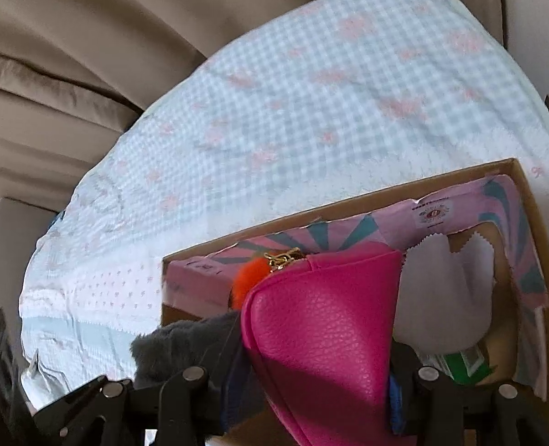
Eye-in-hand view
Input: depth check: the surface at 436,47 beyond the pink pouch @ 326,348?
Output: Yes.
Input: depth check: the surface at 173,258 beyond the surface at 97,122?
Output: No.
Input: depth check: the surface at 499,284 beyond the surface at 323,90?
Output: No.
